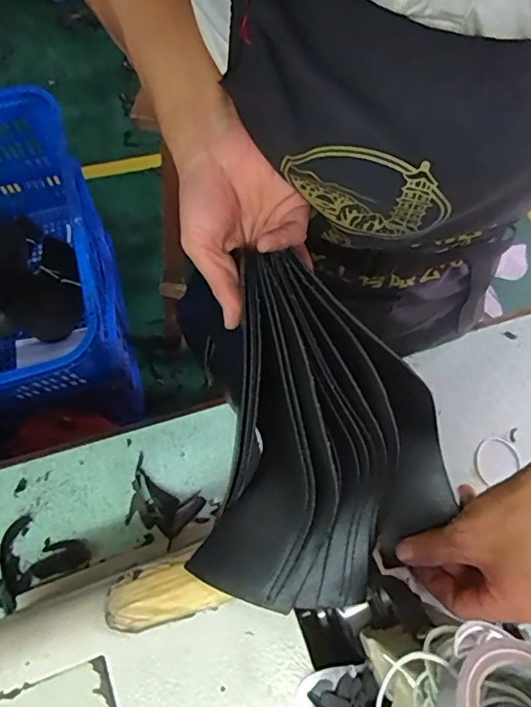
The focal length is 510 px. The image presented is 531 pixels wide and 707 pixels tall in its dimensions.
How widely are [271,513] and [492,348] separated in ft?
1.146

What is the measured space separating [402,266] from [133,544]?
361mm

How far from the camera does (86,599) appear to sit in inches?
14.59

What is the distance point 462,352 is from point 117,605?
0.428 meters

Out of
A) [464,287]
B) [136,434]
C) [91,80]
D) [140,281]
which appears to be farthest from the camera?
[91,80]

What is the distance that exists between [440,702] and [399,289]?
0.304 meters

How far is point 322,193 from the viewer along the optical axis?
0.329 meters

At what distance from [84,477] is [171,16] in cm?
41.4

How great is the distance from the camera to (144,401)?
1314 mm

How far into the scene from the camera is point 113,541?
1.648ft

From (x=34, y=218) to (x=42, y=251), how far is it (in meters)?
0.087

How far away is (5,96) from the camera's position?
99.7 centimetres

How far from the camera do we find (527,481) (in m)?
0.304

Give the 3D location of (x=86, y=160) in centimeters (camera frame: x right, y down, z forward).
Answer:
(-52.8, -57.0, 150.1)

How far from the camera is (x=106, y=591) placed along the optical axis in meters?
0.370

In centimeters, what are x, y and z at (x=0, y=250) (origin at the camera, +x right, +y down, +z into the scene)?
(-67.1, -26.1, 129.1)

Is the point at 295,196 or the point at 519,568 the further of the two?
the point at 295,196

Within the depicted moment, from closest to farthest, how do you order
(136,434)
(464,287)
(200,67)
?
(200,67), (464,287), (136,434)

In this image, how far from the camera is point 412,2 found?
0.660 ft

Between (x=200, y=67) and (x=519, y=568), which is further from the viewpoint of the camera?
(x=200, y=67)

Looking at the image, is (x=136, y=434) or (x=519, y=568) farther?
(x=136, y=434)

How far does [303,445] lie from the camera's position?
309 mm

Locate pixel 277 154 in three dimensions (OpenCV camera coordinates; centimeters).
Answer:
(0.7, -12.4, 31.8)
